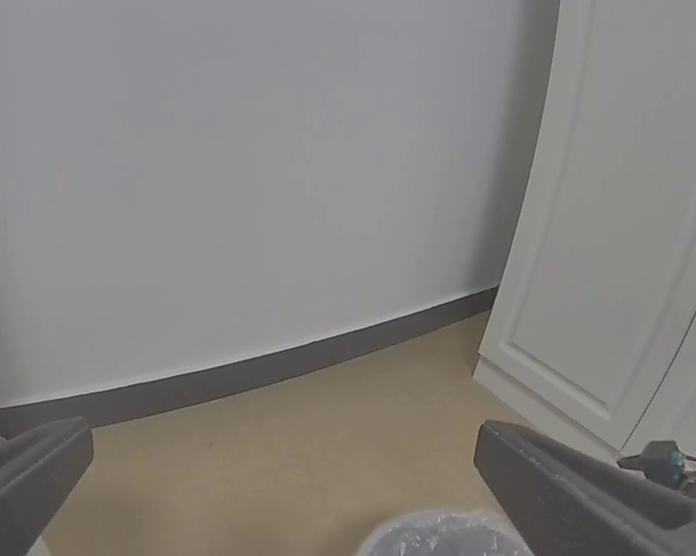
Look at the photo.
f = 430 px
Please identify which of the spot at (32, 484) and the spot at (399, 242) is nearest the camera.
Between the spot at (32, 484) and the spot at (399, 242), the one that comes first in depth is the spot at (32, 484).
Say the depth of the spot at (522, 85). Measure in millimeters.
The distance between the lens and the spot at (522, 85) is 1059 mm.
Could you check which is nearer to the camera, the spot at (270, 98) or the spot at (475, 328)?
In the comparison between the spot at (270, 98) and the spot at (475, 328), the closer to the camera is the spot at (270, 98).
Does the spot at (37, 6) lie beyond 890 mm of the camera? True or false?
False.
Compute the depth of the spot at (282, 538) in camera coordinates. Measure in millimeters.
Measured from the camera, the spot at (282, 538) is 640 mm away.
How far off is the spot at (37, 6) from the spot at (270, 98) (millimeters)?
A string stretched from the spot at (270, 98) to the spot at (37, 6) would measure 388 mm.
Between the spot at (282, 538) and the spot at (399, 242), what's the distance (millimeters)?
Between the spot at (282, 538) and the spot at (399, 242), the distance is 667 mm.
